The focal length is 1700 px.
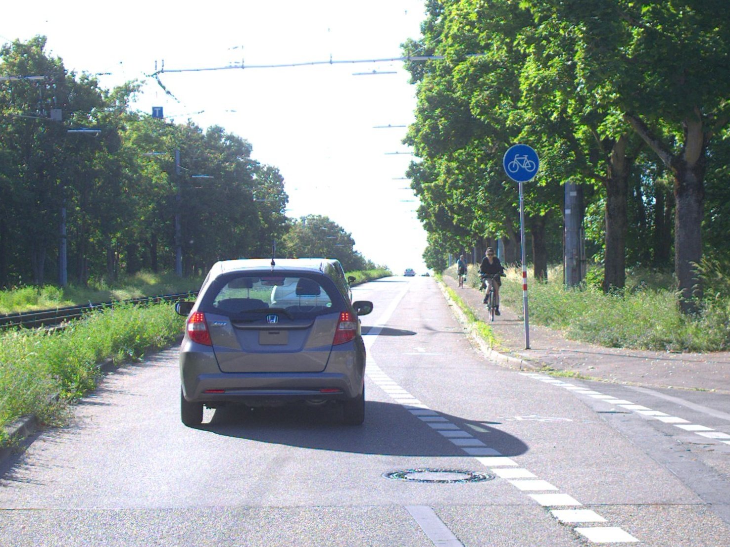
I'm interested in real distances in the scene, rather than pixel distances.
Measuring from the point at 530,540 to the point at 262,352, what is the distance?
553cm

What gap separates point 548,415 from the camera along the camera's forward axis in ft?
53.4

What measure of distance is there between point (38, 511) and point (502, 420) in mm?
6529

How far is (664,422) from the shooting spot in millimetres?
15923

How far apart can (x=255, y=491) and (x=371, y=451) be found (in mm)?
2413

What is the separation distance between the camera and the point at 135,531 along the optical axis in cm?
931

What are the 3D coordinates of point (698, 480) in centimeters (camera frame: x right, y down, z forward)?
(225, 139, 1146)

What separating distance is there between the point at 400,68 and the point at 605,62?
35.8m

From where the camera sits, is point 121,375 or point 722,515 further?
point 121,375

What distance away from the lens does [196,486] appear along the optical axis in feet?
36.3

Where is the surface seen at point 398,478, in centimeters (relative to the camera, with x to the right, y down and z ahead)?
(23, 139, 1160)

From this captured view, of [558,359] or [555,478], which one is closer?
[555,478]

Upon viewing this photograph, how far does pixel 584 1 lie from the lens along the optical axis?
79.0ft

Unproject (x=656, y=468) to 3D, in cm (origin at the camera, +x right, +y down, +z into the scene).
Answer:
(209, 139, 1220)

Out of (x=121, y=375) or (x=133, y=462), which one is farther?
(x=121, y=375)

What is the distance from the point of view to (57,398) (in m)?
15.3

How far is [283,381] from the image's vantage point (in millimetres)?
14164

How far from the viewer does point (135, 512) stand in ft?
32.7

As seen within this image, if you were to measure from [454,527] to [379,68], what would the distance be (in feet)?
166

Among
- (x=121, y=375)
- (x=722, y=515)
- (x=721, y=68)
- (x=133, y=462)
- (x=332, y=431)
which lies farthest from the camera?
(x=721, y=68)

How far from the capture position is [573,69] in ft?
84.4

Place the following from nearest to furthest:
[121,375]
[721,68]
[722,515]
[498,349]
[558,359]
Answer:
1. [722,515]
2. [121,375]
3. [558,359]
4. [721,68]
5. [498,349]

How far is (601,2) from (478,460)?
43.8 ft
